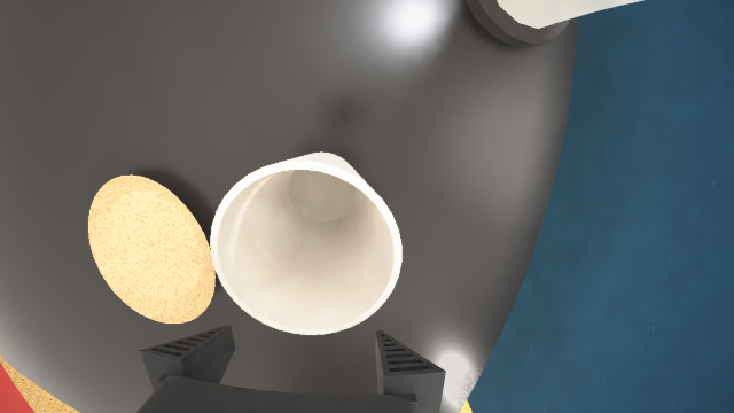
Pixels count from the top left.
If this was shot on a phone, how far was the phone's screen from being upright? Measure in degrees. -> 72°
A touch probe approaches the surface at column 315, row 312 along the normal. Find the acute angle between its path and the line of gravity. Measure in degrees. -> 84°
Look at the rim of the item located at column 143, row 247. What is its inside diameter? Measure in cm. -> 13.6 centimeters
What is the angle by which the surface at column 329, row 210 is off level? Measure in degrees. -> 0°
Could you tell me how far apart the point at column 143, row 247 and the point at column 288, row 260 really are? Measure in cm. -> 15.8 centimeters
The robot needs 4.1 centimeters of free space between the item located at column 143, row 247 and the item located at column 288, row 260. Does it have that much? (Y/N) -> Y
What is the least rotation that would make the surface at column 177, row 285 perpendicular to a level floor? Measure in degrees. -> 90°
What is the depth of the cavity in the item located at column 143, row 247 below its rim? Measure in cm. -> 1.2 centimeters
